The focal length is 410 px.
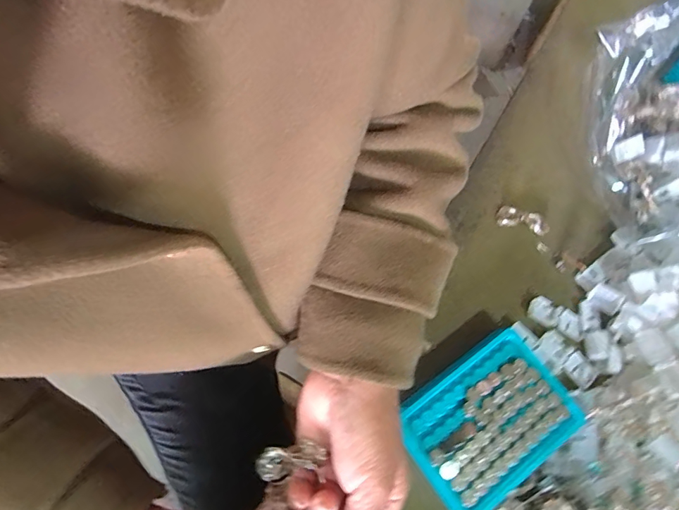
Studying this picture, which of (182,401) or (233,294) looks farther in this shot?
(182,401)

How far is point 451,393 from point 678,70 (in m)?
0.464

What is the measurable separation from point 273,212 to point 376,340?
96 millimetres

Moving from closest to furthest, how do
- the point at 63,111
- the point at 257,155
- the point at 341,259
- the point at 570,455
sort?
the point at 63,111 < the point at 257,155 < the point at 341,259 < the point at 570,455

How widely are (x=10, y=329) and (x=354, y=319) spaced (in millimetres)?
167

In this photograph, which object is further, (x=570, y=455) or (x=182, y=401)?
(x=182, y=401)

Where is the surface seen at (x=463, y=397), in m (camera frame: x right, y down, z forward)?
(0.101, 0.117, 0.327)

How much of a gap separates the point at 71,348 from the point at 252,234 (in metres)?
0.104

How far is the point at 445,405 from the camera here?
0.328 meters

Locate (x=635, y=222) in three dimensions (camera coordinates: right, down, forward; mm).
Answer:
(292, -31, 402)

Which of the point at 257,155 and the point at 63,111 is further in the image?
the point at 257,155

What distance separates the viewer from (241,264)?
0.784 ft

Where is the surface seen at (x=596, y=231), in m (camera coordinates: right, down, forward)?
(0.257, -0.023, 0.409)

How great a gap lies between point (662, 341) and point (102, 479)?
42.4 cm

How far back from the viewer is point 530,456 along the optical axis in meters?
0.314

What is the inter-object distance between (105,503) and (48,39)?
23.6 cm

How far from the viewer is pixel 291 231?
0.731 ft

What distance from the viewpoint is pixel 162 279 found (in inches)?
8.25

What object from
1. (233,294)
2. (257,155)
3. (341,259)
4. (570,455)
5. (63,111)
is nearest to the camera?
(63,111)

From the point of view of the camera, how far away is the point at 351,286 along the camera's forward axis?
25.1 cm

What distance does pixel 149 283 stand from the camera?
206mm

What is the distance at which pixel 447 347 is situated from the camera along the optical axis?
37.4cm

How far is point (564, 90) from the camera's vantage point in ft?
1.502
